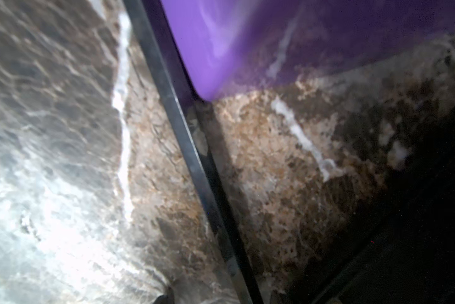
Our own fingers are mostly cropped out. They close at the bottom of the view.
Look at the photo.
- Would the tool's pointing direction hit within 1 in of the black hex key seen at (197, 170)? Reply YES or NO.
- NO
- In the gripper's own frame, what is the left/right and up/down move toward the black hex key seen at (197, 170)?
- 0.9 cm left, 5.5 cm up.
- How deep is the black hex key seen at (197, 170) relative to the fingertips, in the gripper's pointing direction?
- Roughly 1.1 cm.
